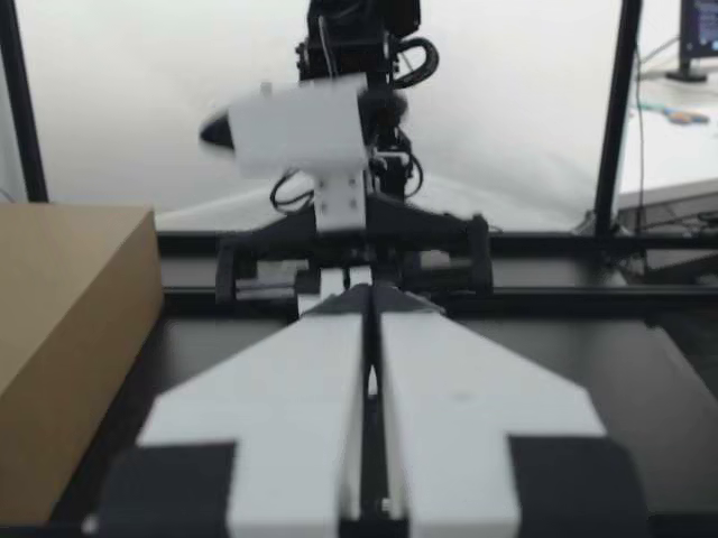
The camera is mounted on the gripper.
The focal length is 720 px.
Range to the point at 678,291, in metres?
0.787 m
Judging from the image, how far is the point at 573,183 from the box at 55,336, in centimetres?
69.7 cm
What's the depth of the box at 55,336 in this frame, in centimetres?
50.5 cm
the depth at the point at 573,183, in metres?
0.972 m
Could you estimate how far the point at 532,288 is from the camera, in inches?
31.4 in
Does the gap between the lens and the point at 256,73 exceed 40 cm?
yes
